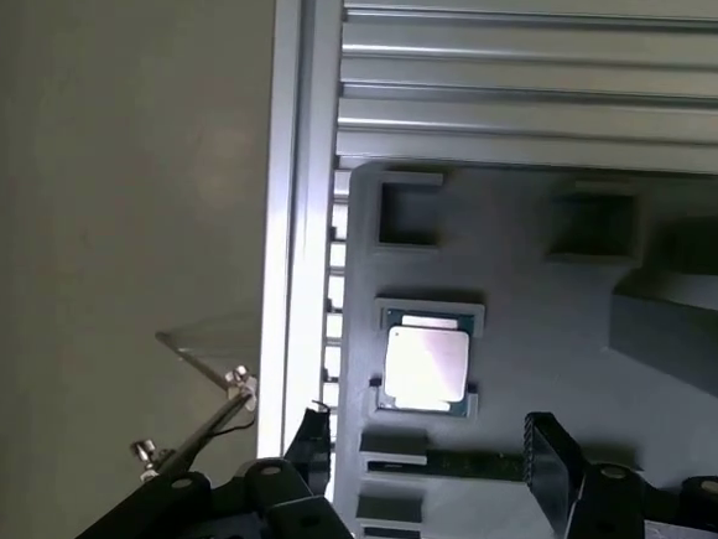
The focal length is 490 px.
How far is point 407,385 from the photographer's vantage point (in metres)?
0.246

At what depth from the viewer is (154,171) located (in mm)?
1094

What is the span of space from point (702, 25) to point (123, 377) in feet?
3.869

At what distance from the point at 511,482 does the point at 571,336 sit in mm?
81

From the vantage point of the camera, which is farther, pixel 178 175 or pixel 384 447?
pixel 178 175

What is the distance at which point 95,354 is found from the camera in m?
1.115

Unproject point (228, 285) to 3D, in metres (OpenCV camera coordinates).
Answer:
(-0.288, 0.036, 1.083)

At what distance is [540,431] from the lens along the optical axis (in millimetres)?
126

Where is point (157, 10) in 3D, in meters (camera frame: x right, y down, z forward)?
(-0.442, -0.568, 1.085)

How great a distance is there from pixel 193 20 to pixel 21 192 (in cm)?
55.2

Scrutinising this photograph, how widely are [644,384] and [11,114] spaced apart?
1.345 metres

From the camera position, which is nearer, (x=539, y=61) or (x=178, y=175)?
(x=539, y=61)

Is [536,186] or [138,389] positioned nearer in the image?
[536,186]

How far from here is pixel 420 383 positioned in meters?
0.245

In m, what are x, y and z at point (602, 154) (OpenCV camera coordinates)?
(0.129, -0.061, 0.255)

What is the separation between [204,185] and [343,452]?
930 millimetres

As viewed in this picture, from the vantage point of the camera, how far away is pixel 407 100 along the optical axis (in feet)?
0.863

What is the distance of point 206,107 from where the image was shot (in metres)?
1.082

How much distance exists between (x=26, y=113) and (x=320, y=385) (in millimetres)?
1193

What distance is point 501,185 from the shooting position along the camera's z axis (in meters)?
0.253

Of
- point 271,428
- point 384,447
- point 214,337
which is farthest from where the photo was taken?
point 214,337

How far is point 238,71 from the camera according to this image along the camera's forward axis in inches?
42.27

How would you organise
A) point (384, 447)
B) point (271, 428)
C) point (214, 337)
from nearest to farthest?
point (384, 447)
point (271, 428)
point (214, 337)
